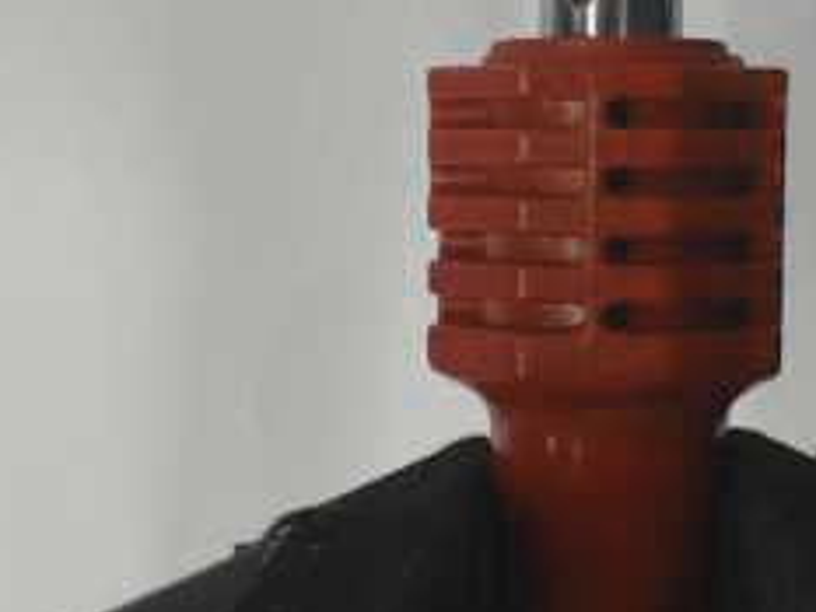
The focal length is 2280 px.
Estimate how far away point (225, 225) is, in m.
0.21
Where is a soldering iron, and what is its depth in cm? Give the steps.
Location: (600, 564)
Edge pixels: (429, 330), (779, 330)
Span in pixels = 779 - 429 = 350 px
Actual span: about 2.4 cm
Depth = focal length * actual span / span in pixels = 2280 * 2.4 / 350 = 15.6 cm
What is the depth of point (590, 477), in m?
0.15
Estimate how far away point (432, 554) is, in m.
0.12
